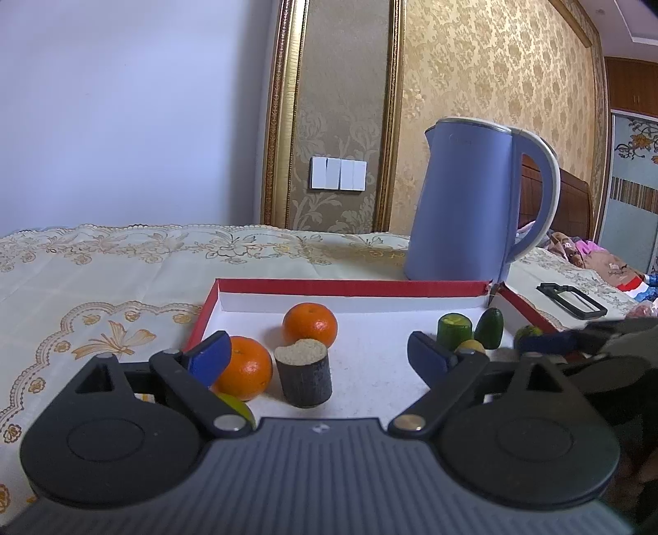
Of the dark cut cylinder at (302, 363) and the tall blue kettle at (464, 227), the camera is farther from the tall blue kettle.
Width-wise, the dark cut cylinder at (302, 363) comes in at 3.2 centimeters.
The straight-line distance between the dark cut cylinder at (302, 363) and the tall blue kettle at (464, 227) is 27.4 centimeters.
